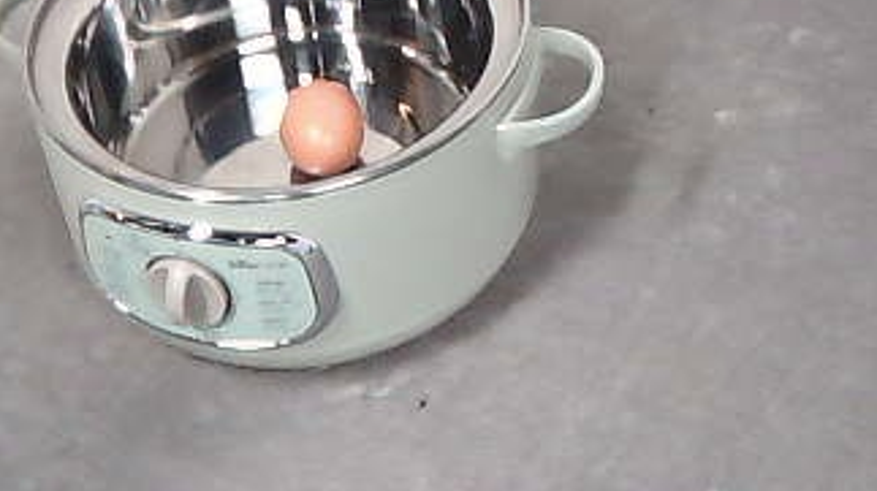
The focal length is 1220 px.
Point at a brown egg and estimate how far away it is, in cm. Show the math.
Position in the image: (319, 126)
Edge pixels: (281, 127), (362, 127)
Apparent size = 362 − 281 = 81 px
Real size ≈ 4.0 cm
Distance from the camera = focal length × real size ÷ apparent size = 1220 × 4.0 ÷ 81 = 60.2 cm
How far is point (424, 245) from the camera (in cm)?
53.1
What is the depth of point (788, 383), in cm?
56.6
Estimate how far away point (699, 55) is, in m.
0.711
